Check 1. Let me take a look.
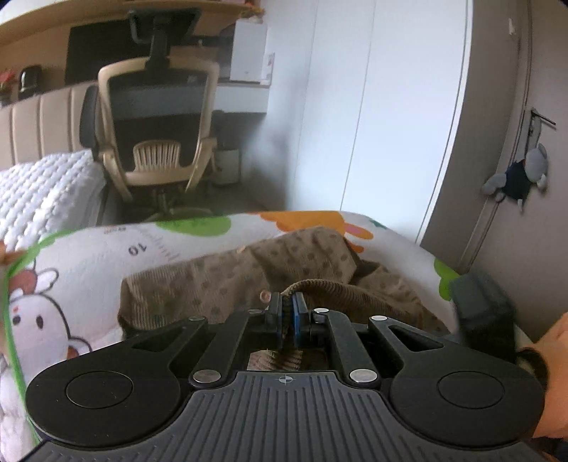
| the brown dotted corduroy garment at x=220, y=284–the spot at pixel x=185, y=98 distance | 34.6 inches. |
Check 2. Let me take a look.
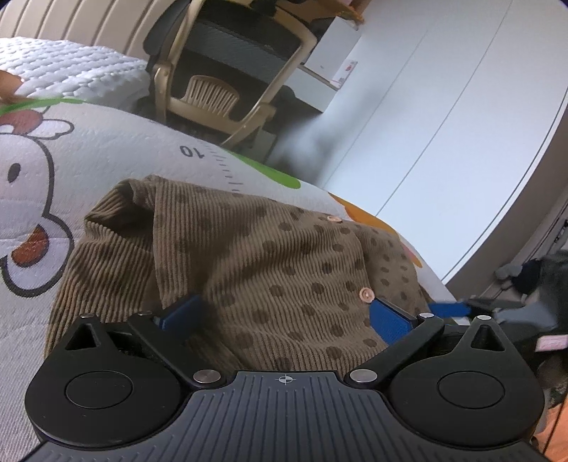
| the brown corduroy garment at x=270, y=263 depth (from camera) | 6.8 inches. |
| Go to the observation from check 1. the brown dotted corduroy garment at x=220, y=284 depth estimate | 11.0 inches. |
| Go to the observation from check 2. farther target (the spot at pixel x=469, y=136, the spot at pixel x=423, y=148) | The spot at pixel x=423, y=148. |
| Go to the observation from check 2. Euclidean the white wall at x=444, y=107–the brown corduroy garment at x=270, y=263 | 38.9 inches. |
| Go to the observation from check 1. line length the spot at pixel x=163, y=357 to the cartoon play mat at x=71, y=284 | 13.5 inches. |
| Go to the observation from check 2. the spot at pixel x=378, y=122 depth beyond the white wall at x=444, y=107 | 11.9 inches. |
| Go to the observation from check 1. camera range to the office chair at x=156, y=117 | 34.6 inches. |
